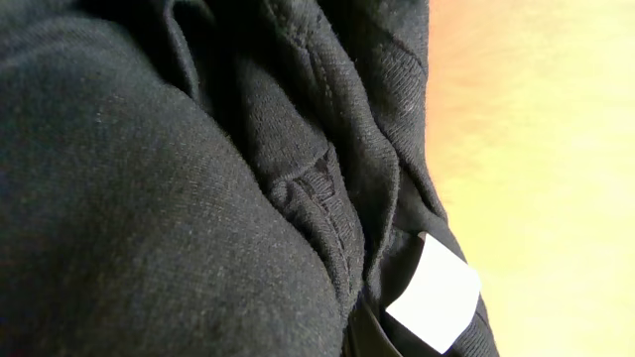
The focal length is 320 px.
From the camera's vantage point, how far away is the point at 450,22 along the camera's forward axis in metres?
0.165

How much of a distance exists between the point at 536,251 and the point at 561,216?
0.153 feet

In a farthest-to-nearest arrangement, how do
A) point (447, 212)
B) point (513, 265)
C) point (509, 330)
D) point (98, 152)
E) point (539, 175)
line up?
point (509, 330) > point (513, 265) > point (447, 212) > point (539, 175) > point (98, 152)

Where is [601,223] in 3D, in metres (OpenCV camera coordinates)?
(0.194, 0.030, 0.219)

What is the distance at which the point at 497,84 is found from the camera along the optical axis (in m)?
0.179

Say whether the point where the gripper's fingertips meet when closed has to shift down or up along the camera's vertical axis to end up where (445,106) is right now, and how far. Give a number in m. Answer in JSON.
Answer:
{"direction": "up", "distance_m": 0.079}

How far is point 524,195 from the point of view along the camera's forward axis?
0.738ft

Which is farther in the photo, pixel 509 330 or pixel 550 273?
pixel 509 330

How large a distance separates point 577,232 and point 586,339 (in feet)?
0.584

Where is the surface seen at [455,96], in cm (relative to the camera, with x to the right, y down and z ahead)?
(8.2, -5.0, 19.2)

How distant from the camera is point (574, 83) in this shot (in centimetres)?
16.5

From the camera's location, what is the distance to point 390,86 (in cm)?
11.6

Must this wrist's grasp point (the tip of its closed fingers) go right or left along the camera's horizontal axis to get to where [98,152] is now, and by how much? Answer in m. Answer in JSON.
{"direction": "left", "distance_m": 0.042}

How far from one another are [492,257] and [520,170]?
0.105m

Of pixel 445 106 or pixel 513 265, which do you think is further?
pixel 513 265

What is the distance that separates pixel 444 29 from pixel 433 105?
0.047 meters

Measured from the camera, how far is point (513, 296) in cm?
31.3

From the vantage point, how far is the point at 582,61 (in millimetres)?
157

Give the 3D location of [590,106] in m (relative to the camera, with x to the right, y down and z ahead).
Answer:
(0.145, -0.039, 0.170)

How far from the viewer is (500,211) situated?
0.242 meters

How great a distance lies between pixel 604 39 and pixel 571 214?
12.4 cm

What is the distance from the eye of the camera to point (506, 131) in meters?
0.196

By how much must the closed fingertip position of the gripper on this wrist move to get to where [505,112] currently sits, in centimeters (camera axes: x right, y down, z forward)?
(11.1, -7.3, 9.3)

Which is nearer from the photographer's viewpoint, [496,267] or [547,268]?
[547,268]

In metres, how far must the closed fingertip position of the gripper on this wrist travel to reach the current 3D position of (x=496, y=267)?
0.257

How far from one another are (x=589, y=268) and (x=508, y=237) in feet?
0.215

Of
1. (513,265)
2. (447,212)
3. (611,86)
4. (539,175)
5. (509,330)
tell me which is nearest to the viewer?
(611,86)
